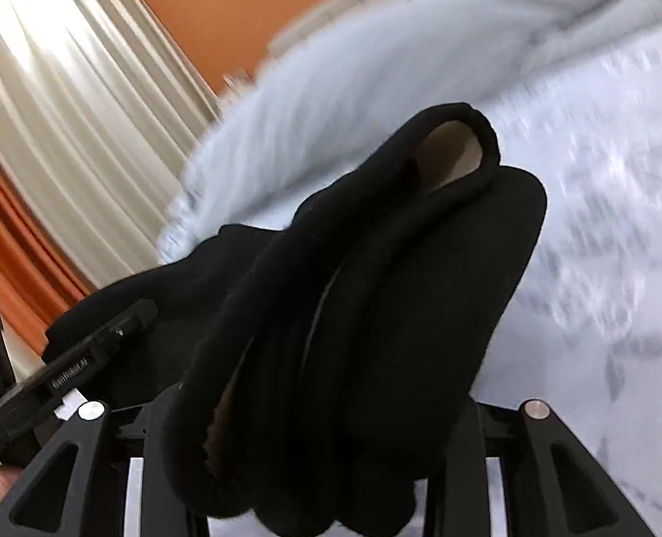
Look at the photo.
Q: what is distance of the pants near (372, 288) to the camera
Reply in plain English.
A: It's 7.7 centimetres away.
Q: How far apart, point to point, are the surface at (201, 77) and the pants near (372, 288)? Reply in plain English.
A: About 247.3 centimetres, straight-line.
Q: What depth would a depth sensor at the camera report for the surface at (386, 12)? Reply in plain English.
A: It's 53.8 centimetres away.
